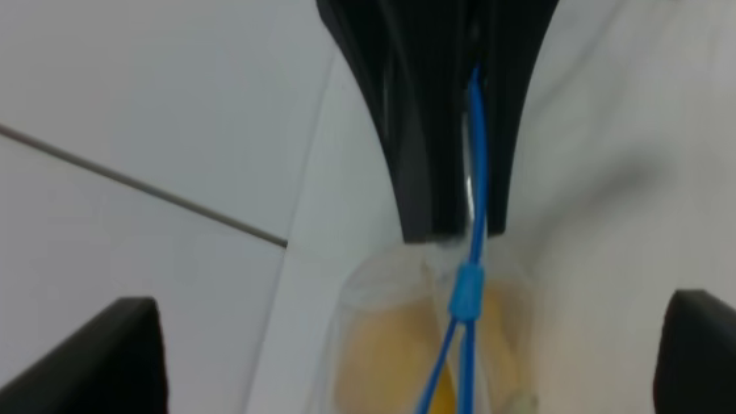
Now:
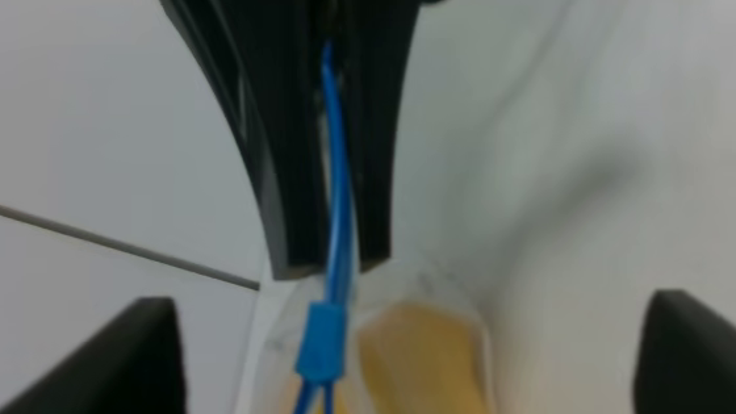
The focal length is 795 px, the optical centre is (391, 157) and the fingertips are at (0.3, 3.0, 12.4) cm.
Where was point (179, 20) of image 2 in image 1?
[339, 30]
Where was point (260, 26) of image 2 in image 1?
[427, 49]
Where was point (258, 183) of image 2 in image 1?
[395, 168]
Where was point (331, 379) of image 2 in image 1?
[473, 318]
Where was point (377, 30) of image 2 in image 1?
[512, 58]
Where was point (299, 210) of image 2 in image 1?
[442, 191]
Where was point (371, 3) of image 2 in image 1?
[509, 36]
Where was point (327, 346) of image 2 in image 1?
[472, 294]
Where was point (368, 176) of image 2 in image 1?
[494, 170]
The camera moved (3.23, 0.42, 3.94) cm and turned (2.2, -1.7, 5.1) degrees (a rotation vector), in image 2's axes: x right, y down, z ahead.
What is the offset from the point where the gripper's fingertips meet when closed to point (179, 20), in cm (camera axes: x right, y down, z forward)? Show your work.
Same point in image 1: (339, 30)
Lens distortion: small
Without the rotation = (339, 30) rotated by (-2.2, 1.7, -5.1) degrees = (353, 65)
Disparity in x = 353 - 179 = 174 px
Pixels from centre = 353 - 391 = -38 px
Depth = (focal length × move right - pixels from centre × move ahead) / disparity = (795 × 3.23 - (-38) × 3.94) / 174 = (2567.85 - (-149.72)) / 174 = 2717.57 / 174 = 15.6 cm
Right of the camera = (x - centre x) × depth / focal length = (179 - 391) × 15.6 / 795 = -4.2 cm
Down from the camera = (y - centre y) × depth / focal length = (20 - 157) × 15.6 / 795 = -2.7 cm
Offset = (right, down, depth) - fingertips = (-4.2, -2.7, 15.6) - (0.3, 3.0, 12.4) = (-4.5, -5.7, 3.2) cm
Between the fingers? no
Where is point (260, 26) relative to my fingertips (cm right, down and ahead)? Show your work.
Same point in image 1: (427, 49)
Lens distortion: small
Without the rotation = (427, 49) rotated by (-2.2, 1.7, -5.1) degrees = (442, 76)
Disparity in x = 442 - 260 = 182 px
Pixels from centre = 442 - 391 = 51 px
Depth = (focal length × move right - pixels from centre × move ahead) / disparity = (795 × 3.23 - 51 × 3.94) / 182 = (2567.85 - 200.94) / 182 = 2366.91 / 182 = 13.0 cm
Right of the camera = (x - centre x) × depth / focal length = (260 - 391) × 13.0 / 795 = -2.1 cm
Down from the camera = (y - centre y) × depth / focal length = (26 - 157) × 13.0 / 795 = -2.1 cm
Offset = (right, down, depth) - fingertips = (-2.1, -2.1, 13.0) - (0.3, 3.0, 12.4) = (-2.4, -5.1, 0.6) cm
Between the fingers? no
